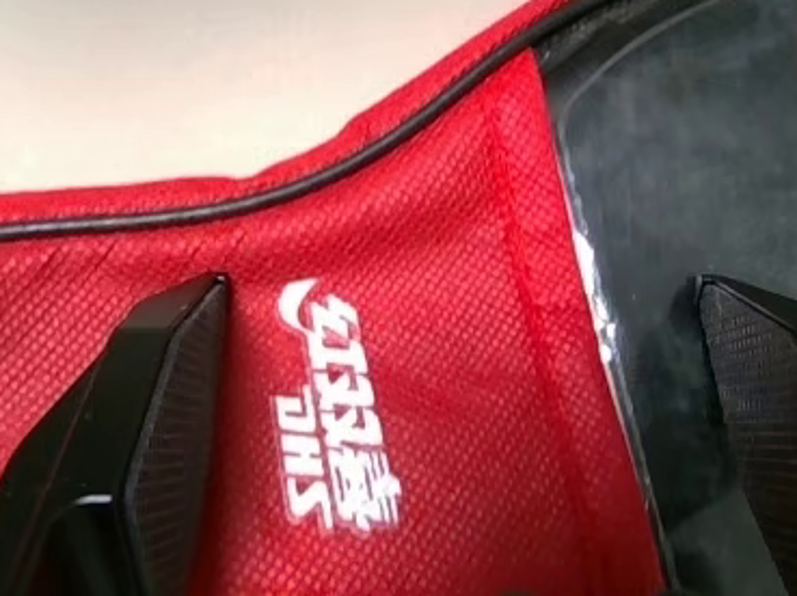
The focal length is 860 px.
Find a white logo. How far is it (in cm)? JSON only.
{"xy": [338, 476], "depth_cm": 11.0}
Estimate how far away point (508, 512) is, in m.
0.112
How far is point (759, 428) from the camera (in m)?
0.105
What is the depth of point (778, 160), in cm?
12.5
